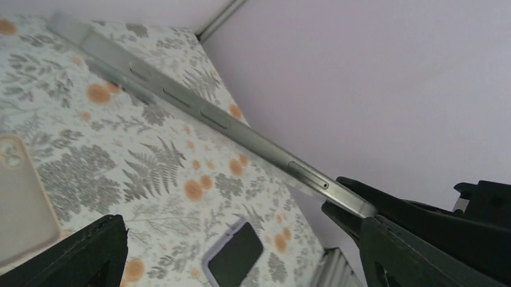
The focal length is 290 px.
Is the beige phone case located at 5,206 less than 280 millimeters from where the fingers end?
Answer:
No.
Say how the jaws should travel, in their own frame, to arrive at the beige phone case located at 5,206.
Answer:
273 millimeters to the left; 153 millimeters down; 185 millimeters forward.
